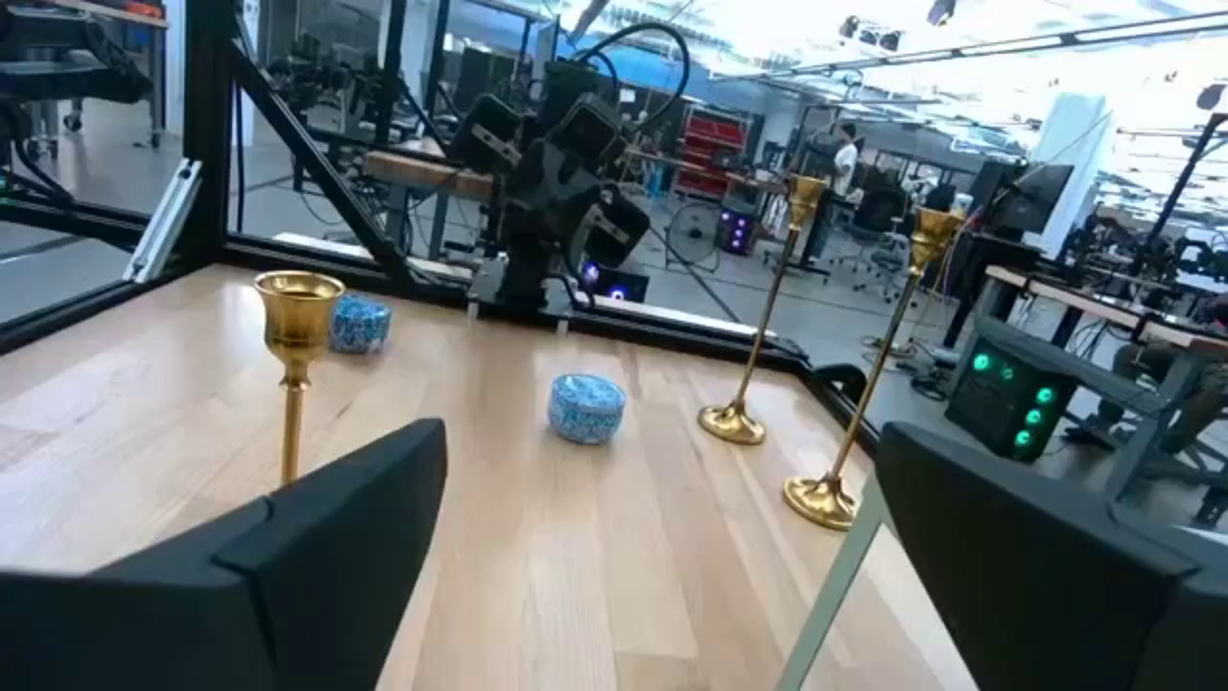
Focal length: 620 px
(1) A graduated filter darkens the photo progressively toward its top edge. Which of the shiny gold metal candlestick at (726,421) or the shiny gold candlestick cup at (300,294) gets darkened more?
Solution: the shiny gold candlestick cup
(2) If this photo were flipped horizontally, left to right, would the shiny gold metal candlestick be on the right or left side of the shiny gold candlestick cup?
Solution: left
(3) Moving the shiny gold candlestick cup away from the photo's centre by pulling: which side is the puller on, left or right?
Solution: left
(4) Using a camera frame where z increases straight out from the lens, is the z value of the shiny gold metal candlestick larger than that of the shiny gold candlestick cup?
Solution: yes
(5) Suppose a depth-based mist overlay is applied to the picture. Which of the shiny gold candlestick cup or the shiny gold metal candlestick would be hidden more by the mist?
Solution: the shiny gold metal candlestick
